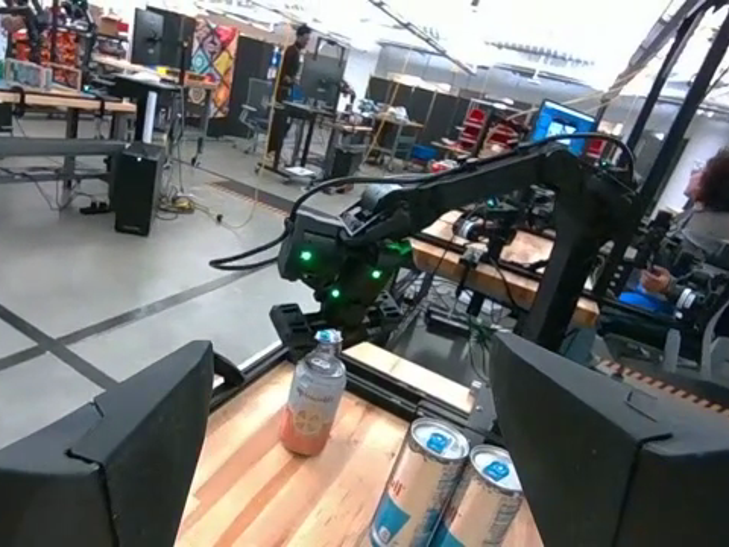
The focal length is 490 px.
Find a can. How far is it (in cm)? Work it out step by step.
Pixel: (430, 462)
Edges: (389, 475), (448, 499)
Apparent span = sqrt((448 - 389)^2 + (499 - 475)^2) = 64 px
Physical span: about 5.4 cm
Depth = focal length * physical span / apparent span = 490 * 5.4 / 64 = 41.3 cm
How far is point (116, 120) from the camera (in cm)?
377.7
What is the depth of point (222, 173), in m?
5.916
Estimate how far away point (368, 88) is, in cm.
583.4
